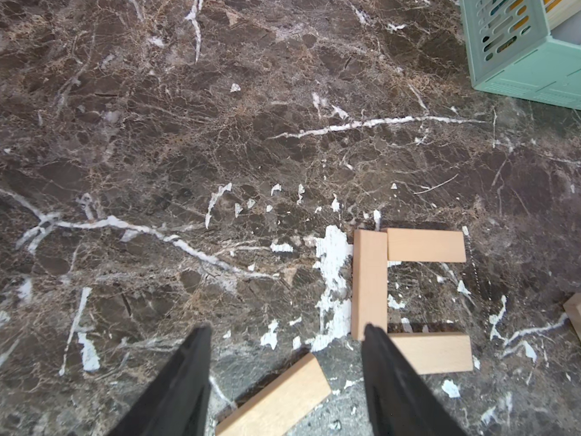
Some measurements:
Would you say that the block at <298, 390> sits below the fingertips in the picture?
Yes.
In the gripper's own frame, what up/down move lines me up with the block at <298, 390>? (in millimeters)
It's 154 mm down in the gripper's frame.
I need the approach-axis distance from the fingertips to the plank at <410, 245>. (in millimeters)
That'd be 160 mm.
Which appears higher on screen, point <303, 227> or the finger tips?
Point <303, 227> is higher in the picture.
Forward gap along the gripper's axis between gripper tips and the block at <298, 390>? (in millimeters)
That'd be 71 mm.
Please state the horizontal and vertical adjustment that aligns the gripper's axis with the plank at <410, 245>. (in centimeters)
You'd move 11.9 cm to the right and 9.2 cm down.
